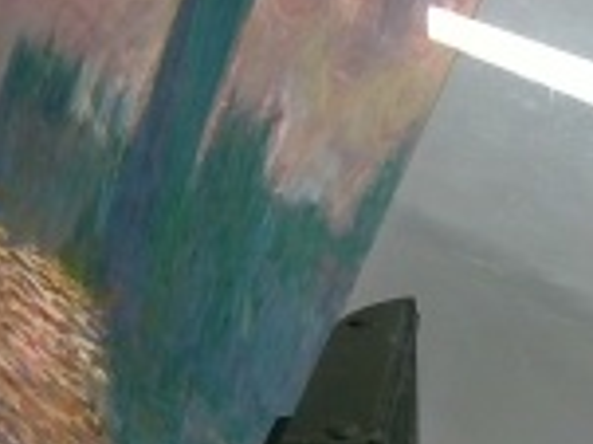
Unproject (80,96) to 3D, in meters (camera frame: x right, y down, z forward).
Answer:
(-0.041, -0.024, 0.187)

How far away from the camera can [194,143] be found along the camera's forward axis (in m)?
0.157

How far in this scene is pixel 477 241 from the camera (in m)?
0.099

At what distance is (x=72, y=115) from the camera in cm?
18.8

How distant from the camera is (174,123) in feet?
0.535

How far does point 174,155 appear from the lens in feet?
0.534

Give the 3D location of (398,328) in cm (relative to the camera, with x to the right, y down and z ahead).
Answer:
(1.1, 1.2, 9.4)

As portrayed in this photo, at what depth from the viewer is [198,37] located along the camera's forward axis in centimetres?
15.7

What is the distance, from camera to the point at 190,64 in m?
0.158

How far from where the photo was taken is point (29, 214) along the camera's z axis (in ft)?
0.639
